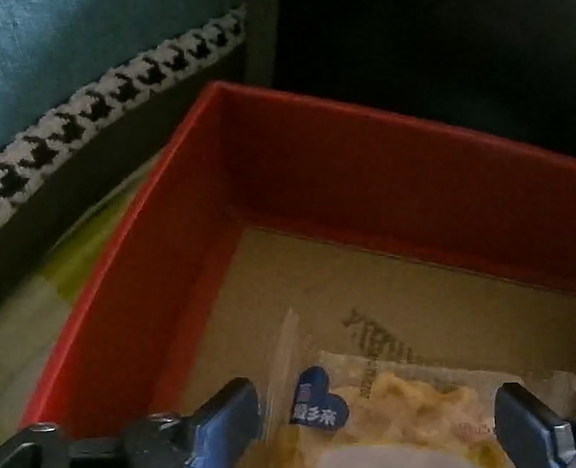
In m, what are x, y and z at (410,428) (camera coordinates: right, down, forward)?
(0.037, 0.060, 0.157)

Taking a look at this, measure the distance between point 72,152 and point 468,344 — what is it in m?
0.178

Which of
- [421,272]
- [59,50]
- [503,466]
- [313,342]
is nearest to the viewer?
[503,466]

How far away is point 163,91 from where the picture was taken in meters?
0.243

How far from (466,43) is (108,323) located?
0.195 m

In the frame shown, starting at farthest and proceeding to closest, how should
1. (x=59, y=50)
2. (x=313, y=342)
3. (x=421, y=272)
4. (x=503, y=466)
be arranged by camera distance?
(x=421, y=272) > (x=313, y=342) > (x=59, y=50) > (x=503, y=466)

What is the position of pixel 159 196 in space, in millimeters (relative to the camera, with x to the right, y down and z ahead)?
(-42, -12, 174)

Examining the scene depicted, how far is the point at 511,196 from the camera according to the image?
0.207 meters

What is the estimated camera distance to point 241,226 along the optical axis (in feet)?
0.803

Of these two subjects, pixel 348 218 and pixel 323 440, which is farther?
pixel 348 218

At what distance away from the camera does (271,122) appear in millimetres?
213

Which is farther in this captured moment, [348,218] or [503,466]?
[348,218]

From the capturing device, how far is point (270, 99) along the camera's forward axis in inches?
8.12

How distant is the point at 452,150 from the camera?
20.1cm

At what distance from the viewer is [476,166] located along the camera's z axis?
0.203 meters

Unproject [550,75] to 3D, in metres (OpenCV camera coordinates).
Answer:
(0.114, -0.073, 0.215)

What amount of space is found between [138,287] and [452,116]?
180mm

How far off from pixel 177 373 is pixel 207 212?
65 mm

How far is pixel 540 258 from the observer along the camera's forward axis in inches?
8.82

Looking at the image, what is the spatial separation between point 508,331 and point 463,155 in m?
0.078

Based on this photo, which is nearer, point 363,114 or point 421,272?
point 363,114

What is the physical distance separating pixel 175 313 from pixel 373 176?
9.5 centimetres

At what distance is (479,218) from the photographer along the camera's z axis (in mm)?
219
